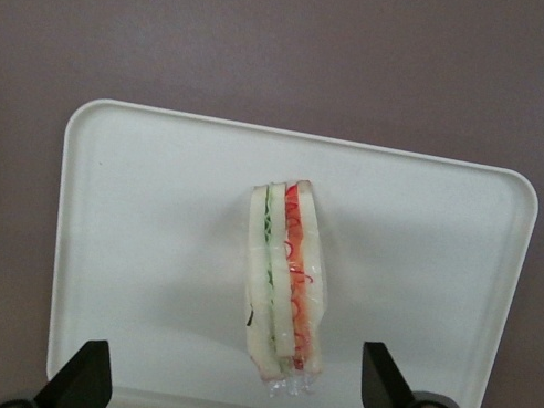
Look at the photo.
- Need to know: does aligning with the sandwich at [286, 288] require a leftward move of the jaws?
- No.
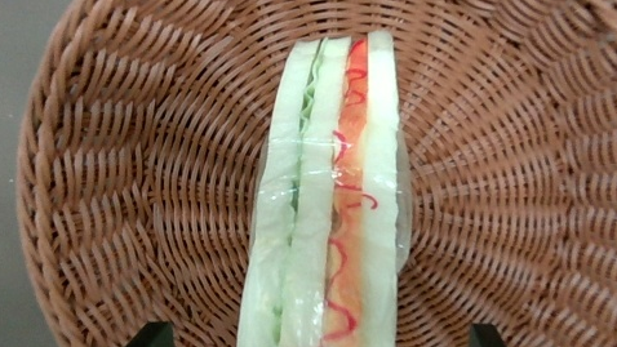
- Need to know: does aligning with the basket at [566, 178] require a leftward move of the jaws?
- No.
